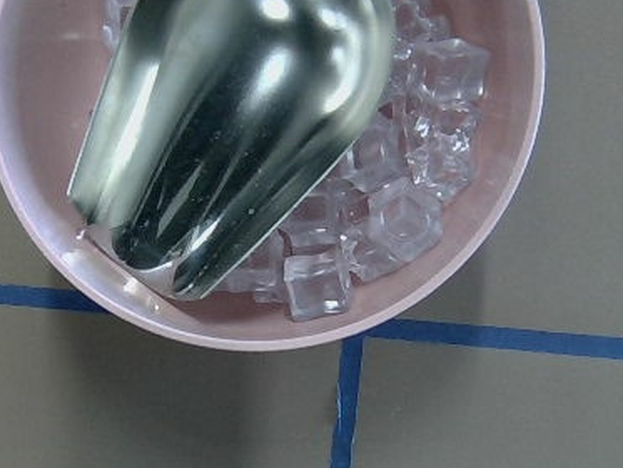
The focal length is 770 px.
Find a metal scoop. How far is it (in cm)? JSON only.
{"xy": [231, 102], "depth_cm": 29.0}
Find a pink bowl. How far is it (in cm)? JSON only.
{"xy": [40, 171], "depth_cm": 30.3}
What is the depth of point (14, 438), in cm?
37.4
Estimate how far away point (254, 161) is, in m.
0.29
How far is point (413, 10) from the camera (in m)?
0.32
